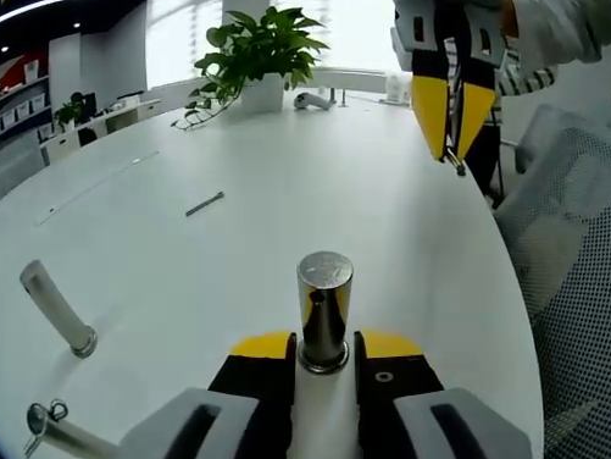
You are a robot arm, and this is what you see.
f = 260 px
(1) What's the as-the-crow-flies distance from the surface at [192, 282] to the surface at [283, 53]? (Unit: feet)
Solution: about 2.4ft
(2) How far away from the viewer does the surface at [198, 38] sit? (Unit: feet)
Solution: about 8.1ft
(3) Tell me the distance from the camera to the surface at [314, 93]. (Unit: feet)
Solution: about 4.3ft
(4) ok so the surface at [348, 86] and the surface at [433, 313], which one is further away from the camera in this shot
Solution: the surface at [348, 86]
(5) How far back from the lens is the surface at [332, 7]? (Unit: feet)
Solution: about 5.7ft
